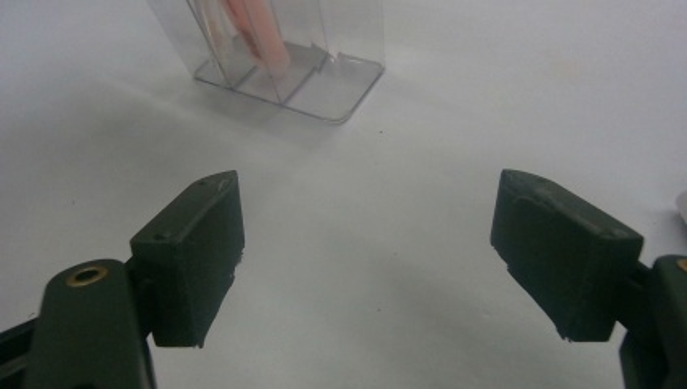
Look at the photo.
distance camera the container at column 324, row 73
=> It's roughly 0.177 metres from the lens.
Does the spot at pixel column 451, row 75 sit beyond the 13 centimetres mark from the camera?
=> yep
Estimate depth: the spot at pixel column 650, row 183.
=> It's 0.155 metres away.
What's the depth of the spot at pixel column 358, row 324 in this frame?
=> Roughly 0.138 metres.
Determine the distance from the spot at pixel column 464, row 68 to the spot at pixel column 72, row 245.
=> They're about 0.239 metres apart.
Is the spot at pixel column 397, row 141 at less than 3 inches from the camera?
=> nope
